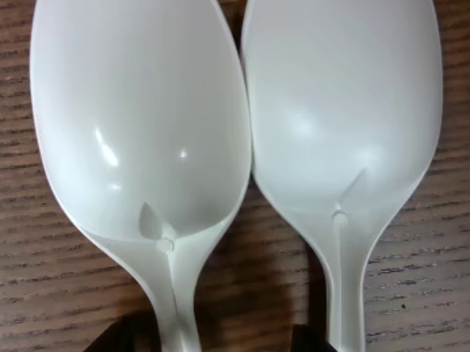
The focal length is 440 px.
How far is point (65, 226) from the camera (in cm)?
8.7
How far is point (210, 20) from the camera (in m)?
0.07
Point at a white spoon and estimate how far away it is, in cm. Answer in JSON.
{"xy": [340, 30], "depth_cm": 7.4}
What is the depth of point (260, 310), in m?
0.10
